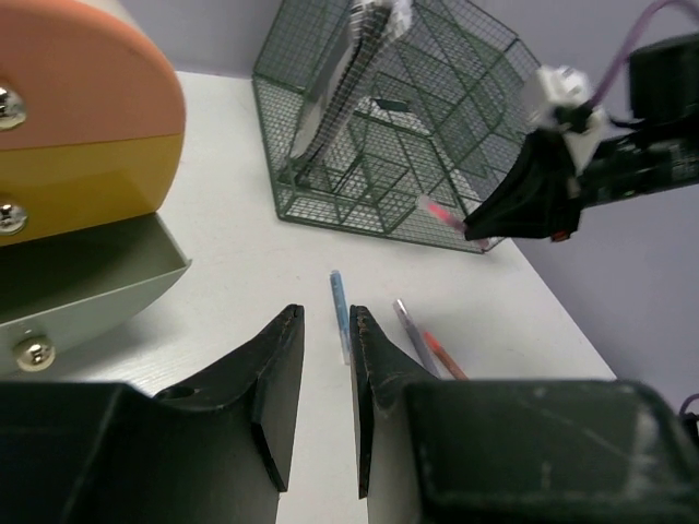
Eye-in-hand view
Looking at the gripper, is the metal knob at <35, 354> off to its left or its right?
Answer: left
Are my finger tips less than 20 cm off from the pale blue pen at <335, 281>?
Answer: nope
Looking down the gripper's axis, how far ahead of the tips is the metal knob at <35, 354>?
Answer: approx. 4.3 cm
